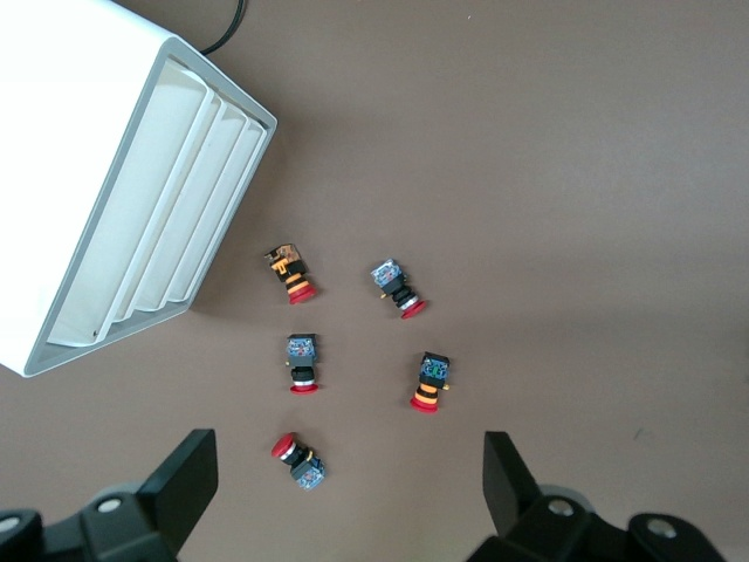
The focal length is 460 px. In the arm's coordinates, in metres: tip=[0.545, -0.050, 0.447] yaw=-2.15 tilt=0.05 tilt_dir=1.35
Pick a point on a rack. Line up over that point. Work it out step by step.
Rack: pixel (105, 224)
Going straight down, the gripper lands at: (385, 296)
Error right in the picture ≈ -0.218 m
Error up in the picture ≈ 0.096 m
Picture right, in the arm's axes = (cos(yaw), sin(yaw)) = (cos(-2.15), sin(-2.15)) = (-0.547, -0.837)
Picture up, in the arm's axes = (-sin(yaw), cos(yaw)) = (0.837, -0.547)
Move = error right × picture right + error up × picture up = -0.218 × (-0.547, -0.837) + 0.096 × (0.837, -0.547) = (0.200, 0.130) m
Goal = tip + move = (0.545, -0.050) + (0.200, 0.130) = (0.745, 0.080) m
Length of the move = √(0.200² + 0.130²) = 0.239 m
Lined up already (within 0.02 m)? 0.239 ≥ 0.02, so no
